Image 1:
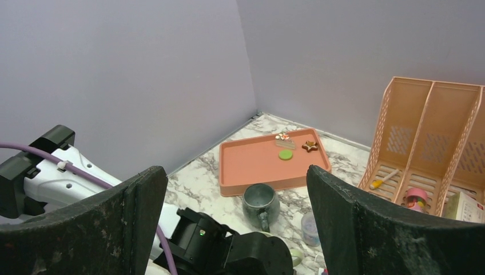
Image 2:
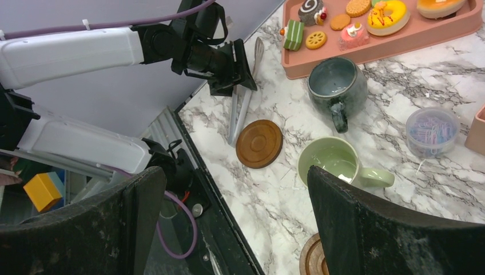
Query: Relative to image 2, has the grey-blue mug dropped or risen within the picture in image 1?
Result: Dropped.
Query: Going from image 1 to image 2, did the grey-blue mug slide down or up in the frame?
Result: Up.
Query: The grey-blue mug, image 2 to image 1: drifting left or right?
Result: Left.
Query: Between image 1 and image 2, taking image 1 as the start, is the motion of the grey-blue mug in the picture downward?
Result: No.
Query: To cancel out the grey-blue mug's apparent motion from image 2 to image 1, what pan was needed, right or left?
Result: Left.
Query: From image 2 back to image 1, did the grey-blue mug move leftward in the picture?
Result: Yes.
